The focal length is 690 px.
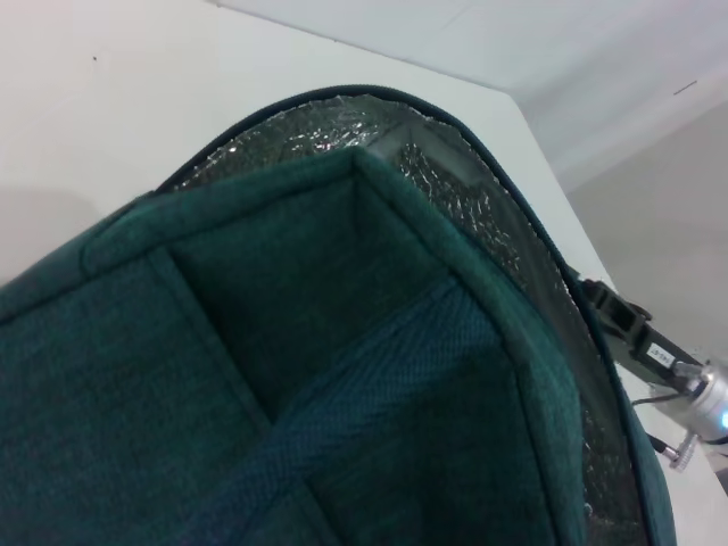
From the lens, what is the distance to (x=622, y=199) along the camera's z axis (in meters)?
1.414

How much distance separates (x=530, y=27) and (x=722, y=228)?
0.817m

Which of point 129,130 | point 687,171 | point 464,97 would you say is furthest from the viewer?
point 687,171

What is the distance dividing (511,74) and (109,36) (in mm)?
525

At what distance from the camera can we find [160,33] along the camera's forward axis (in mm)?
422

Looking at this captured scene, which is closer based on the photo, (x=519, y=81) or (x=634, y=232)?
(x=519, y=81)

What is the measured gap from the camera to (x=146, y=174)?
1.184 ft

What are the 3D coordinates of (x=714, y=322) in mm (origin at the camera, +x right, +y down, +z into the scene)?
(694, 91, 1356)

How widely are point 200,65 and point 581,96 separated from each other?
0.672 m

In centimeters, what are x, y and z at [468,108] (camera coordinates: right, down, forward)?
(12.2, -18.3, 75.9)

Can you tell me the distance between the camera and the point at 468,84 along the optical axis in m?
0.793

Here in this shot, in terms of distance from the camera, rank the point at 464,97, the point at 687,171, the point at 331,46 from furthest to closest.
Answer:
the point at 687,171, the point at 464,97, the point at 331,46

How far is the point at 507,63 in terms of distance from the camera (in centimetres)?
76.2

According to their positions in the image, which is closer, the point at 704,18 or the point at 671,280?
the point at 704,18

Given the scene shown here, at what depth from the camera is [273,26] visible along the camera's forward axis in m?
0.524

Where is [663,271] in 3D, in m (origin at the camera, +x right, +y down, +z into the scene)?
(0.612, -0.009, 1.391)

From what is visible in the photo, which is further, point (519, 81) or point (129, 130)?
point (519, 81)

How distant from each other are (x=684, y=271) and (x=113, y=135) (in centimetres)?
127.3

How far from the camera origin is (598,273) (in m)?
0.840

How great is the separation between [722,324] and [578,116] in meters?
0.584

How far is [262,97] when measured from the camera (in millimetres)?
471

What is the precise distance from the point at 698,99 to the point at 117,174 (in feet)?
3.749

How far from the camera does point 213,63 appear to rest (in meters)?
0.448
